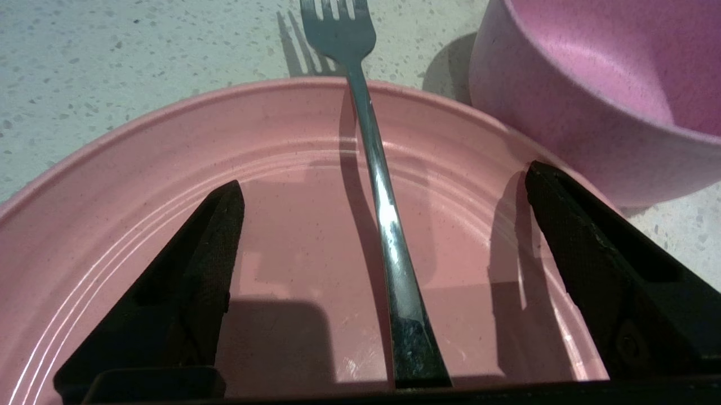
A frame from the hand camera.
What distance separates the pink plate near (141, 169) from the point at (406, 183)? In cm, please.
Roughly 8.8 cm.
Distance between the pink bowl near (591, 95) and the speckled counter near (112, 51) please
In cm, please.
About 18.7 cm, straight-line.
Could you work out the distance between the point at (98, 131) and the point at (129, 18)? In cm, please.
That's roughly 6.7 cm.
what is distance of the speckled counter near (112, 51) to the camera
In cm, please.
Roughly 16.1 cm.
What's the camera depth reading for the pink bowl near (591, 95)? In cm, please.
About 9.9 cm from the camera.
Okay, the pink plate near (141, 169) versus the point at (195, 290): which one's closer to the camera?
Pretty sure it's the point at (195, 290).
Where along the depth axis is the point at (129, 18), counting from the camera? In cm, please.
Maybe 17.2 cm.
